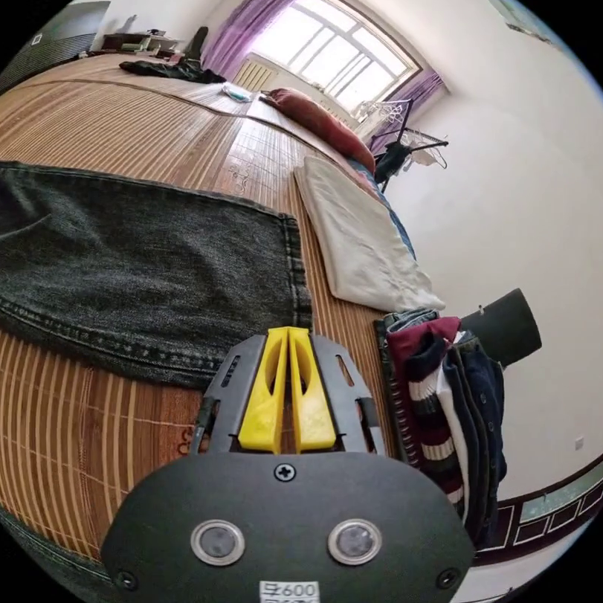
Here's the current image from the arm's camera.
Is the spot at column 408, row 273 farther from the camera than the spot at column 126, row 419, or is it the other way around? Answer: Of the pair the spot at column 408, row 273 and the spot at column 126, row 419, the one farther out is the spot at column 408, row 273.
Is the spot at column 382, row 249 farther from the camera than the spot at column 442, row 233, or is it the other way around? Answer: Of the pair the spot at column 382, row 249 and the spot at column 442, row 233, the one farther out is the spot at column 442, row 233.
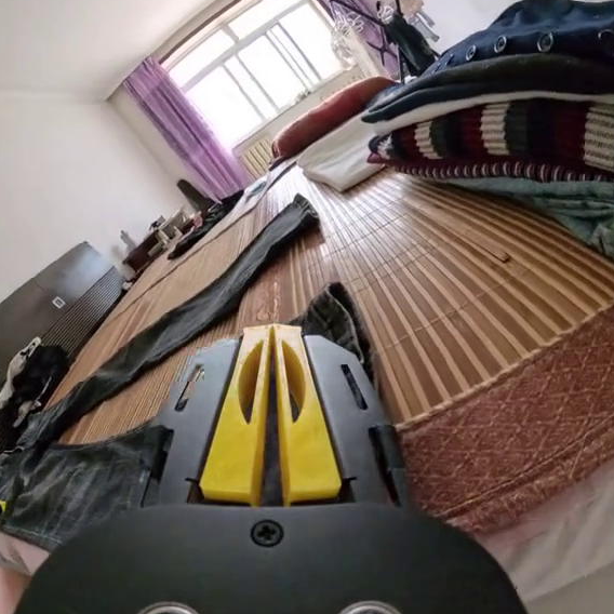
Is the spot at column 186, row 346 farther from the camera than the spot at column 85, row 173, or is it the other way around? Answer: Of the pair the spot at column 186, row 346 and the spot at column 85, row 173, the one farther out is the spot at column 85, row 173.
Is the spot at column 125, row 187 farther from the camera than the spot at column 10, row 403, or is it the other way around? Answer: Of the pair the spot at column 125, row 187 and the spot at column 10, row 403, the one farther out is the spot at column 125, row 187.
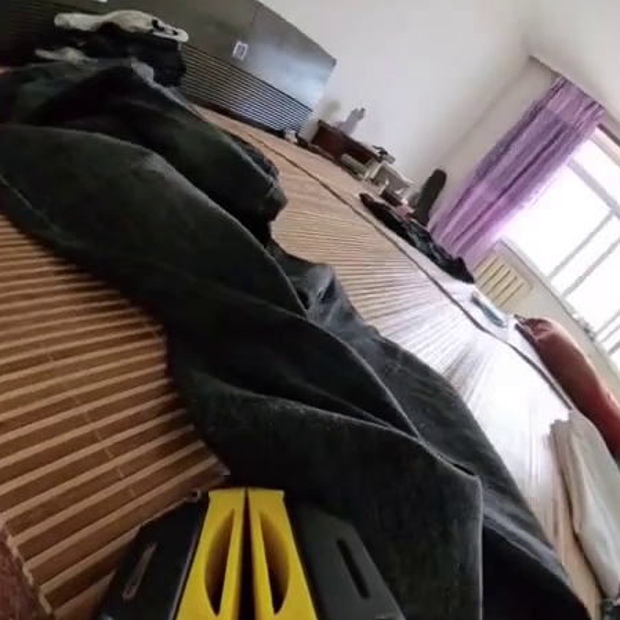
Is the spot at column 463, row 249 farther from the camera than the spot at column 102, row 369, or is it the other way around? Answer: Of the pair the spot at column 463, row 249 and the spot at column 102, row 369, the one farther out is the spot at column 463, row 249.
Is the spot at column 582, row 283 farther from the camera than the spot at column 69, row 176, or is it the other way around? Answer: Of the pair the spot at column 582, row 283 and the spot at column 69, row 176, the one farther out is the spot at column 582, row 283.
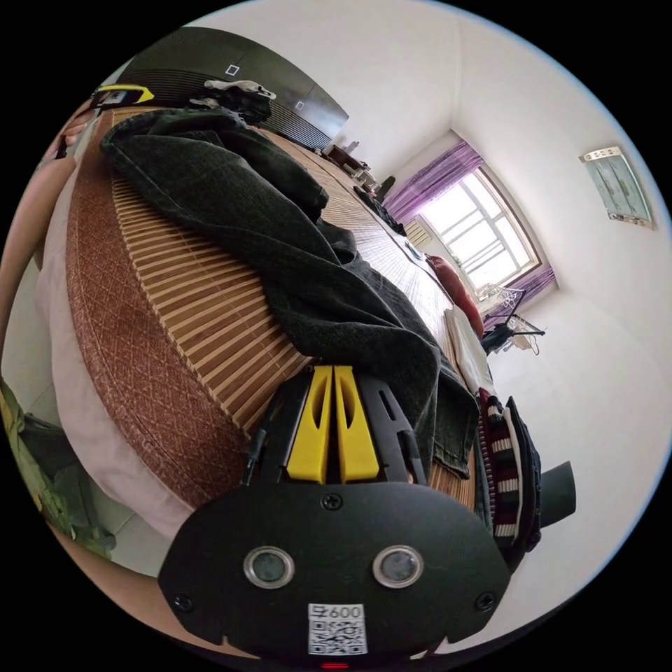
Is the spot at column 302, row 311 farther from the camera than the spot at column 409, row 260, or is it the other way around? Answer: Of the pair the spot at column 302, row 311 and the spot at column 409, row 260, the one farther out is the spot at column 409, row 260.
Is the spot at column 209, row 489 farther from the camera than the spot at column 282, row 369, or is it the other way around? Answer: Of the pair the spot at column 209, row 489 and the spot at column 282, row 369, the one farther out is the spot at column 282, row 369.
